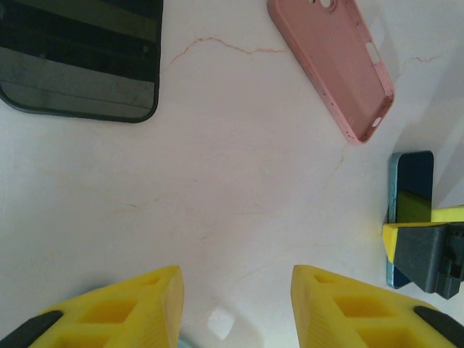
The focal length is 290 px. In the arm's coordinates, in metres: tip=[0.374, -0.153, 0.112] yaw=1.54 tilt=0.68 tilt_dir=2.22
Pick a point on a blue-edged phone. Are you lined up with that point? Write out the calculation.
Blue-edged phone: pixel (409, 188)
Going straight down, the gripper lands at: (154, 225)
Error right in the image: about 0.266 m
Error up in the image: about 0.006 m
Image right, in the arm's axes = (cos(yaw), sin(yaw)) = (cos(1.54), sin(1.54)) = (0.031, 1.000)
Image up, in the arm's axes = (-sin(yaw), cos(yaw)) = (-1.000, 0.031)
Move = error right * image right + error up * image up = 0.266 * (0.031, 1.000) + 0.006 * (-1.000, 0.031) = (0.002, 0.266) m
Goal = tip + move = (0.374, -0.153) + (0.002, 0.266) = (0.376, 0.113) m
Length of the move = sqrt(0.002^2 + 0.266^2) = 0.266 m
Lined up (within 0.02 m)? 0.266 >= 0.02, so no
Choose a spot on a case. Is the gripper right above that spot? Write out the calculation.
Case: pixel (333, 65)
Going straight down, the gripper lands at: (154, 225)
Error right in the image: about 0.152 m
Error up in the image: about 0.118 m
Image right, in the arm's axes = (cos(yaw), sin(yaw)) = (cos(1.54), sin(1.54)) = (0.031, 1.000)
Image up, in the arm's axes = (-sin(yaw), cos(yaw)) = (-1.000, 0.031)
Move = error right * image right + error up * image up = 0.152 * (0.031, 1.000) + 0.118 * (-1.000, 0.031) = (-0.113, 0.156) m
Goal = tip + move = (0.374, -0.153) + (-0.113, 0.156) = (0.261, 0.003) m
Length of the move = sqrt((-0.113)^2 + 0.156^2) = 0.193 m
Lined up (within 0.02 m)? 0.193 >= 0.02, so no
